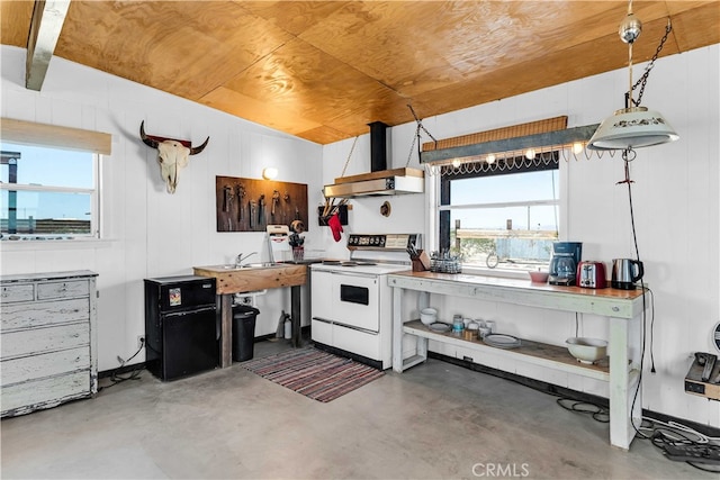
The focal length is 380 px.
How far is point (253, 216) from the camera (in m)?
4.707
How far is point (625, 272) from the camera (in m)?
2.725
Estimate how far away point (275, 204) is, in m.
4.938
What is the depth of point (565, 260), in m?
3.000
